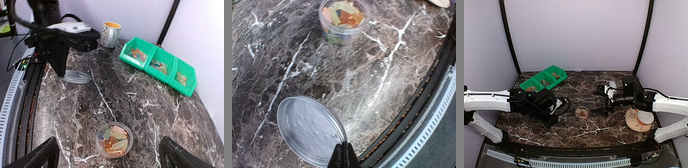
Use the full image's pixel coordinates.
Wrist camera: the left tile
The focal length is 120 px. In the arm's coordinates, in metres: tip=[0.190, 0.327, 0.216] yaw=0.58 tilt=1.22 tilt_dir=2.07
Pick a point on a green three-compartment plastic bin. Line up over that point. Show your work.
Green three-compartment plastic bin: at (148, 71)
Where the gripper would land: (91, 164)
Error right in the image ~ 0.206 m
Error up in the image ~ 0.340 m
Image right, in the arm's axes = (cos(yaw), sin(yaw)) = (cos(0.58), sin(0.58)) = (0.836, 0.548)
Image up, in the arm's axes = (-sin(yaw), cos(yaw)) = (-0.548, 0.836)
Move = error right * image right + error up * image up = 0.206 * (0.836, 0.548) + 0.340 * (-0.548, 0.836) = (-0.014, 0.397) m
Target = tip + move = (0.190, 0.327) + (-0.014, 0.397) = (0.176, 0.724) m
Length of the move = sqrt((-0.014)**2 + 0.397**2) = 0.397 m
Lined up before moving (within 0.02 m)? 0.397 >= 0.02, so no
